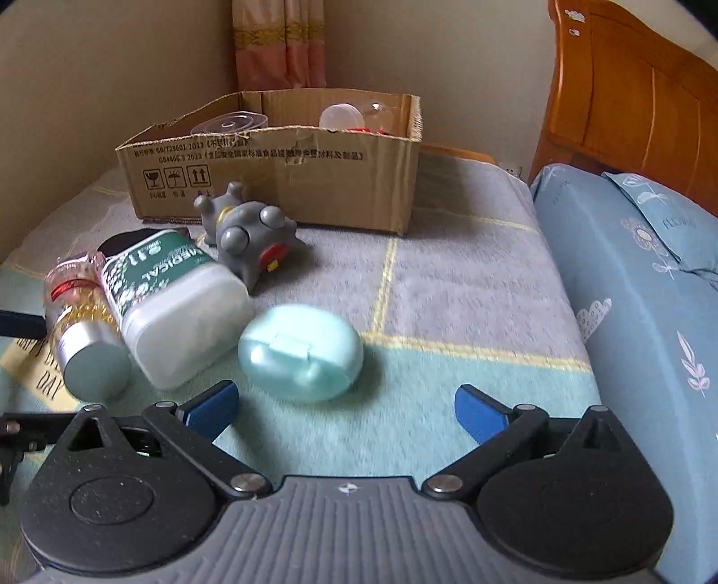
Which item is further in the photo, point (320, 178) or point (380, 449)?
point (320, 178)

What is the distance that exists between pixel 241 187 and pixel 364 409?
0.171m

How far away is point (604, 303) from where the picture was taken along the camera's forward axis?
0.465 metres

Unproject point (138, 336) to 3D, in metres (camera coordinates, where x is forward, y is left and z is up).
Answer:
(0.124, 0.089, -0.012)

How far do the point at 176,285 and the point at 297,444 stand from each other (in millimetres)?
91

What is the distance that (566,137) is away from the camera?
71.3cm

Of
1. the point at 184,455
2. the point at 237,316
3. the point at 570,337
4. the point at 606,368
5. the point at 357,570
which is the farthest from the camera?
the point at 606,368

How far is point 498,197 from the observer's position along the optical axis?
31.0cm

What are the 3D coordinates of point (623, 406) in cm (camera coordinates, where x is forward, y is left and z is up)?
(35.4, -41.2, -14.5)

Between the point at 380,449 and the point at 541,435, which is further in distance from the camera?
the point at 380,449

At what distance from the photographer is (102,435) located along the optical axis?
0.063 meters

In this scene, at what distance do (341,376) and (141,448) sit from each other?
8.8cm

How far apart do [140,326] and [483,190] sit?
332 millimetres

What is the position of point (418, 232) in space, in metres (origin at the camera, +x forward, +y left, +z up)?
(0.252, -0.056, 0.059)

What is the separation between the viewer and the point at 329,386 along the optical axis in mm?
141

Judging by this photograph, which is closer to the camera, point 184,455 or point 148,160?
point 184,455

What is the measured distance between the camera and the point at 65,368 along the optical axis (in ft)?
0.365

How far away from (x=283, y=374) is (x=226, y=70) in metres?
0.903

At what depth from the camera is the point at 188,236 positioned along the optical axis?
236mm

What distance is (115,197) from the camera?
1.016ft

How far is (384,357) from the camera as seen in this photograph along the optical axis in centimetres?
17.0

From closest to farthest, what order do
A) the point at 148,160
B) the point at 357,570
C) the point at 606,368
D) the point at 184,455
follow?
the point at 357,570 → the point at 184,455 → the point at 148,160 → the point at 606,368

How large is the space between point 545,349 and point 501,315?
35 millimetres
